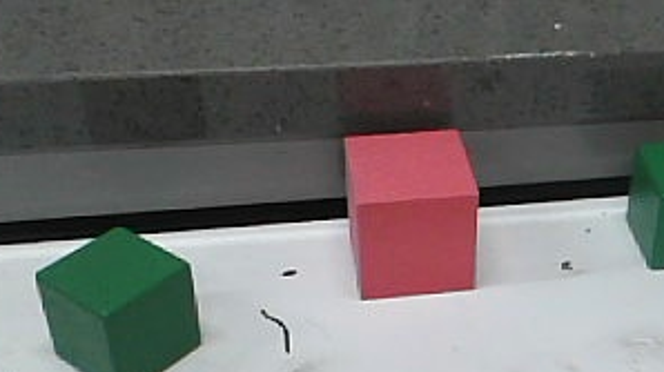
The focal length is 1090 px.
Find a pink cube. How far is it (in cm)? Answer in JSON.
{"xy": [413, 199], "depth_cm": 51.5}
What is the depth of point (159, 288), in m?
0.480
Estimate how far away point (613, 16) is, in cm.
59.6
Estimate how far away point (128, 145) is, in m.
0.555
